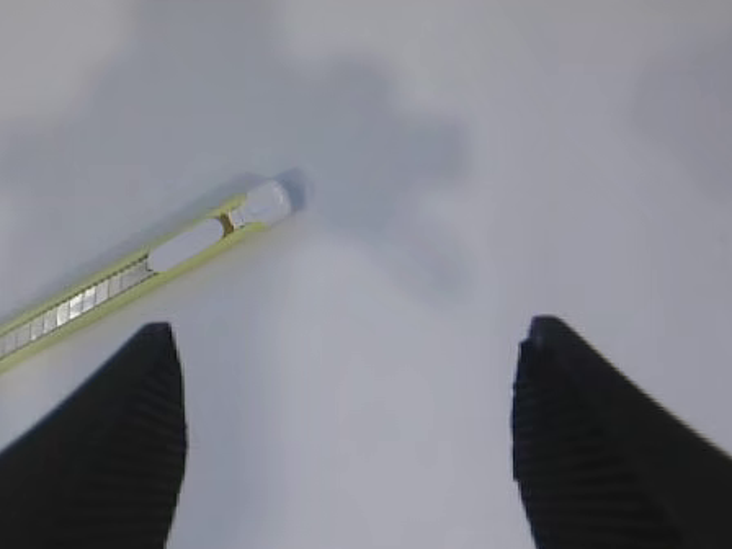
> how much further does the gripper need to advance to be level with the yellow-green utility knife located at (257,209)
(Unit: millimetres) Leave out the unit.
148
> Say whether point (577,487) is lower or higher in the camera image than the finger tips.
lower
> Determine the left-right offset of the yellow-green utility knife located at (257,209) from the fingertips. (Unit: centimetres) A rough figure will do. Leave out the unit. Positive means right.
-3
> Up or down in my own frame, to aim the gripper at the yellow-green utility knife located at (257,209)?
down
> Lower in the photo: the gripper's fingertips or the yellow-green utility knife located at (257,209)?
the gripper's fingertips
